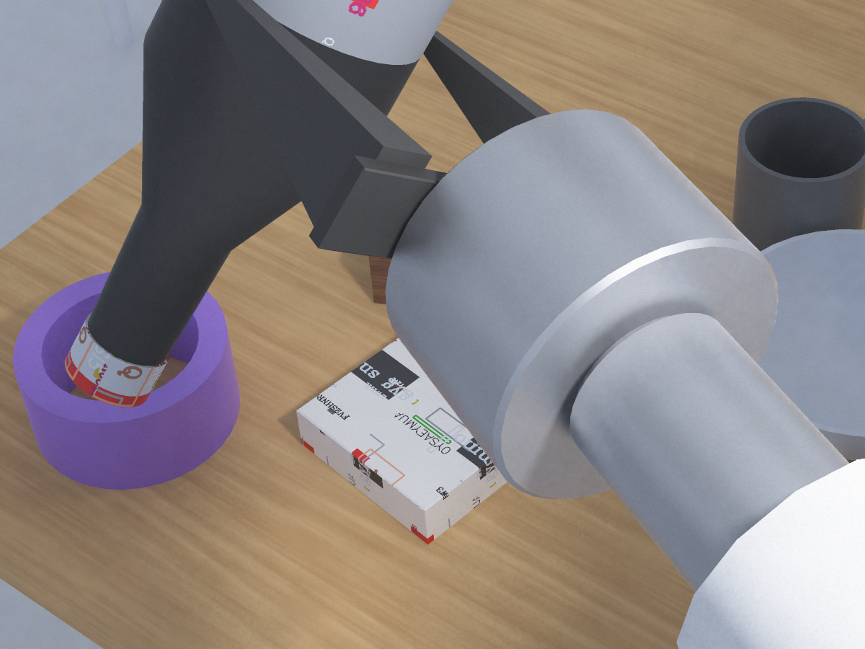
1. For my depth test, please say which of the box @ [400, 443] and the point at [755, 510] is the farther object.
box @ [400, 443]
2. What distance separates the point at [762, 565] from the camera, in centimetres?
38.0
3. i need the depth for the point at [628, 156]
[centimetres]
45.0
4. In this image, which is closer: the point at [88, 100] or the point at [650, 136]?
point at [650, 136]
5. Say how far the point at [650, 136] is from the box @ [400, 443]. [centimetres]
28.3
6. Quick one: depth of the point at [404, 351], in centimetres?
91.6
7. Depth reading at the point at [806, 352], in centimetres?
92.7
